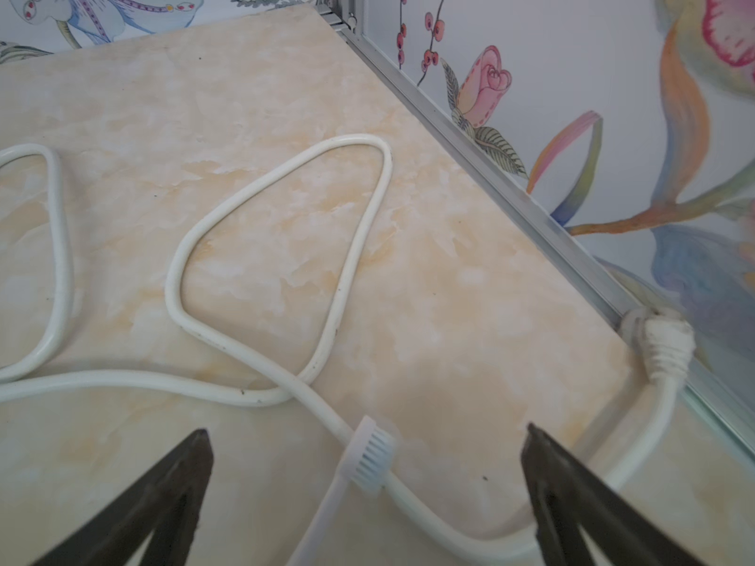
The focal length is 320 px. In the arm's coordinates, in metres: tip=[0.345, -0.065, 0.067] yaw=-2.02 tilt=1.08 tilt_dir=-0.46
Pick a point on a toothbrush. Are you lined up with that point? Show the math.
Toothbrush: at (365, 461)
Spot straight below the gripper: (365, 466)
Gap right in the picture: about 0.000 m
Gap up in the picture: about 0.001 m
Picture right, in the arm's axes = (cos(yaw), sin(yaw)) = (cos(-2.02), sin(-2.02)) = (-0.434, -0.901)
Picture up, in the arm's axes = (-sin(yaw), cos(yaw)) = (0.901, -0.434)
Move = gap right * picture right + gap up * picture up = 0.000 * (-0.434, -0.901) + 0.001 * (0.901, -0.434) = (0.001, 0.000) m
Goal = tip + move = (0.345, -0.065) + (0.001, 0.000) = (0.346, -0.065) m
Distance to move = sqrt(0.001^2 + 0.000^2) = 0.001 m
Lined up (within 0.02 m)? 0.001 < 0.02, so yes
